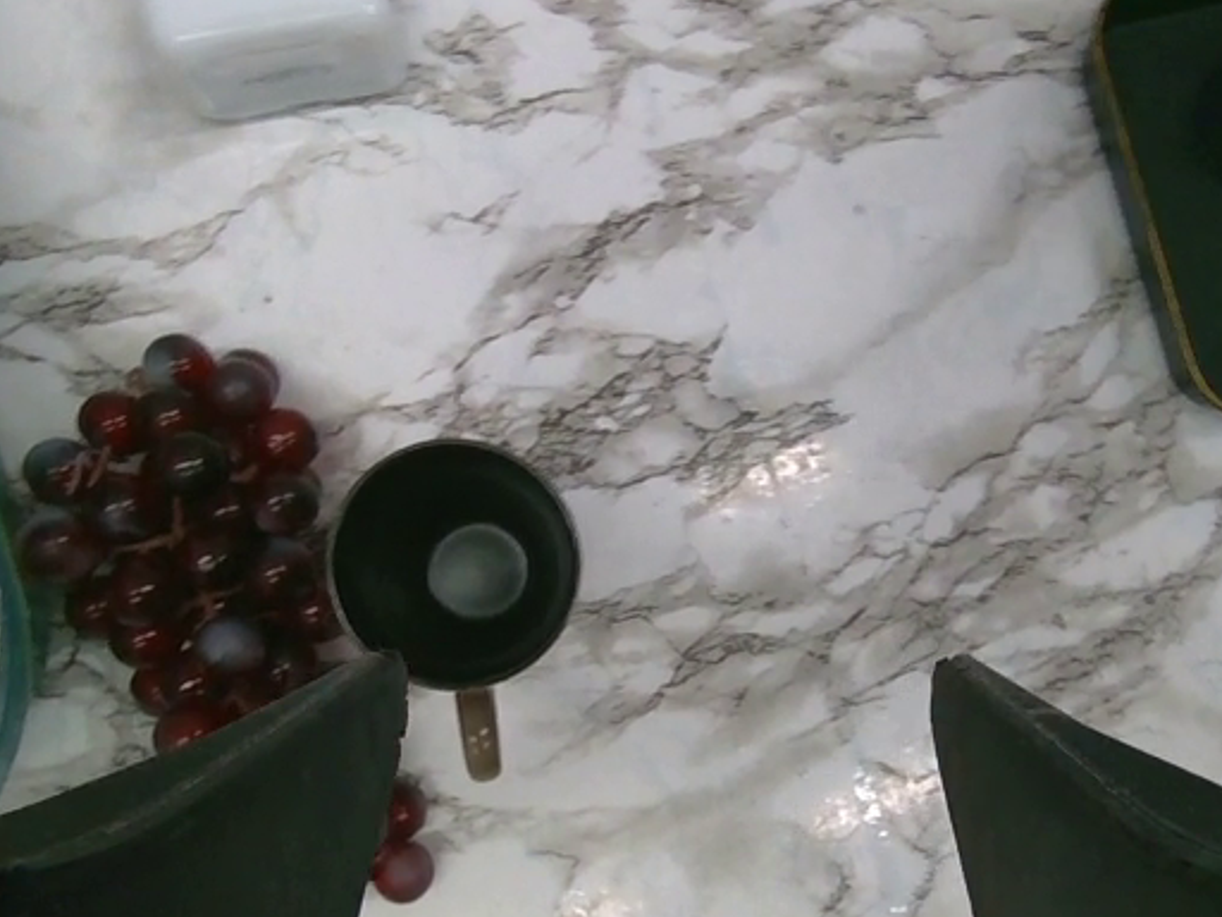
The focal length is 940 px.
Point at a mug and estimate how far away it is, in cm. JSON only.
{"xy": [452, 548], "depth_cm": 32.6}
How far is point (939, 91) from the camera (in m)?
0.371
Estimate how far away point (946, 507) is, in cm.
36.6
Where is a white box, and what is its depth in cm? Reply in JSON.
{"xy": [256, 44], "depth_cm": 29.0}
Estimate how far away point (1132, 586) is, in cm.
37.8
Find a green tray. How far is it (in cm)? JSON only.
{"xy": [1216, 139], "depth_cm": 38.7}
